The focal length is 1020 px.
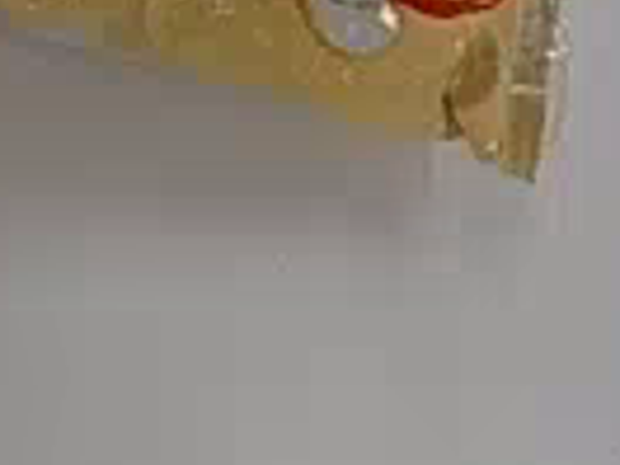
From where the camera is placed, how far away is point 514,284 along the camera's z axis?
0.297 m

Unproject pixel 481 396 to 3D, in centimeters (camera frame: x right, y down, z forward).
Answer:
(4.4, 4.3, 28.6)

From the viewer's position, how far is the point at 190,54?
0.667ft

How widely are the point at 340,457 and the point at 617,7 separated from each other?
0.171 metres

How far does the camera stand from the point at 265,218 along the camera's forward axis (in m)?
0.255

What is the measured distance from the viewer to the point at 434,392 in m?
0.277

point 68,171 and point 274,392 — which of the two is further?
point 274,392

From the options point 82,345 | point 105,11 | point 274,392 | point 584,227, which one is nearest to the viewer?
point 105,11

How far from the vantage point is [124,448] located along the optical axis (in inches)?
8.92

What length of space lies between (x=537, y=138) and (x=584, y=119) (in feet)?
0.198

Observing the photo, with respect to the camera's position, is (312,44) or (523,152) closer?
(312,44)

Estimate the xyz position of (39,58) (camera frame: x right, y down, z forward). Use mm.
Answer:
(-62, -40, 225)

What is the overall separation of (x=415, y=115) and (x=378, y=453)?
0.087 metres

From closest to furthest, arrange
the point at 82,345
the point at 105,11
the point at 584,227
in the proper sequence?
the point at 105,11 → the point at 82,345 → the point at 584,227

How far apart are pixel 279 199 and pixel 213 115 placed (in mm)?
27

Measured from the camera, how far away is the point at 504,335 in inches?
11.54

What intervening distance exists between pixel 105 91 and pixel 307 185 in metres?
0.058

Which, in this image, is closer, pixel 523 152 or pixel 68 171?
pixel 68 171

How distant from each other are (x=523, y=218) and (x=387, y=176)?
1.87 inches

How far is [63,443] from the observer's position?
21.8 centimetres

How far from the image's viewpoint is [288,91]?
219 mm

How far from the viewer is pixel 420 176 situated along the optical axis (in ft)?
0.929

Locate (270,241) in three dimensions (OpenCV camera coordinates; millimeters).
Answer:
(-11, 2, 254)
